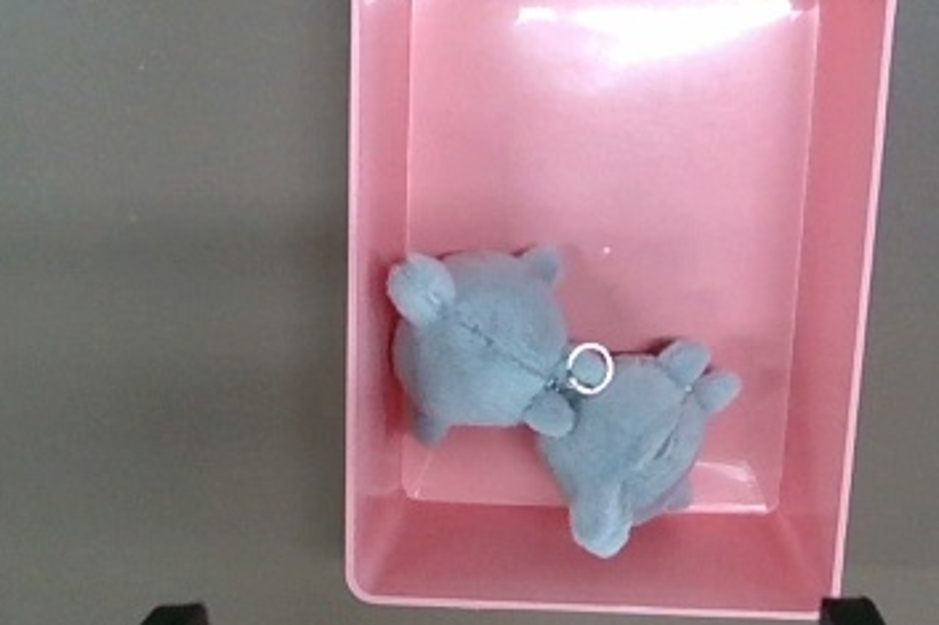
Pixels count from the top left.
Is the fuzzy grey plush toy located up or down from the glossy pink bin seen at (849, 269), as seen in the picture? Down.
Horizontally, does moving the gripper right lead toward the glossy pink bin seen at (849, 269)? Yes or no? Yes.
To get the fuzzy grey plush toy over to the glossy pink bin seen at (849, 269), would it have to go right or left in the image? Right.
